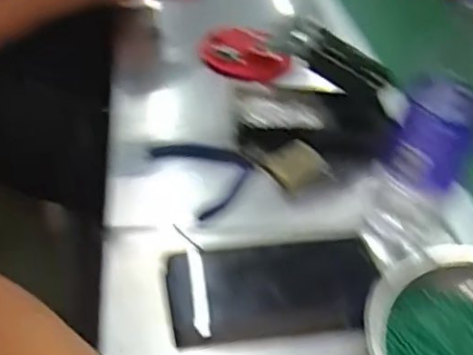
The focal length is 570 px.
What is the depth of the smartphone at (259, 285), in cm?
41.9
